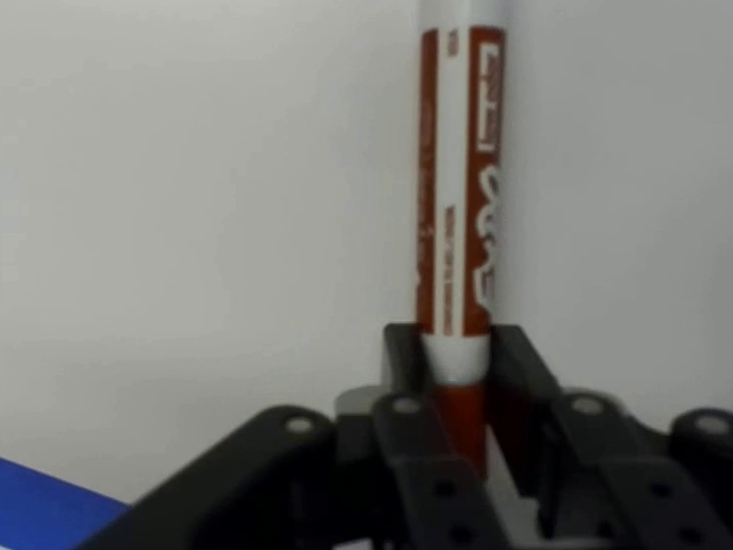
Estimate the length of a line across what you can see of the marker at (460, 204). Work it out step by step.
Actual size ≈ 1.8 cm
Edge pixels: (416, 204), (501, 205)
Size in the image = √((501 - 416)² + (205 - 204)²) = 85 px
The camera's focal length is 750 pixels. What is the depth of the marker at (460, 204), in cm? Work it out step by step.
Distance from the camera = focal length · actual size / size in the image = 750 · 1.8 / 85 = 15.9 cm
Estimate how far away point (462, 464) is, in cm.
10.3
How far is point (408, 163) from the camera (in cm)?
16.7
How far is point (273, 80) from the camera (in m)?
0.164
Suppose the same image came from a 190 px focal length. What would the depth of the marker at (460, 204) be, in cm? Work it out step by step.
Distance from the camera = focal length · actual size / size in the image = 190 · 1.8 / 85 = 4.0 cm
